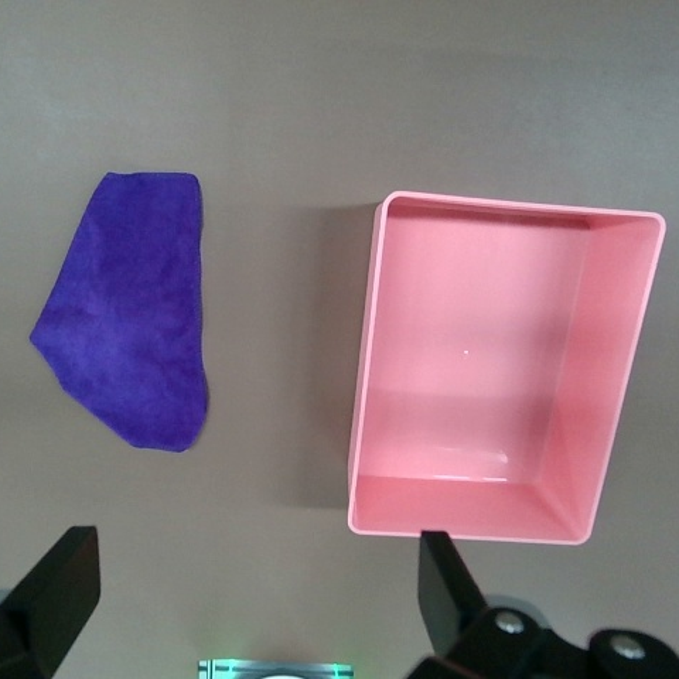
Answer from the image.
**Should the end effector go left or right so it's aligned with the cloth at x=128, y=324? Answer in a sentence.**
Relative to my fingers, the cloth at x=128, y=324 is on my left.

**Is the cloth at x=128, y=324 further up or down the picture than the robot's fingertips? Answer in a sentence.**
In the picture, the cloth at x=128, y=324 appears further up.

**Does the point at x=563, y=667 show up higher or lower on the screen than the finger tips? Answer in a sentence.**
In the picture, the point at x=563, y=667 appears lower than the finger tips.

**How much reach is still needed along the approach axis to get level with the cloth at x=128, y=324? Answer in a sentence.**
In the gripper's forward direction, the gap from the tips to the cloth at x=128, y=324 measures 0.409 metres.

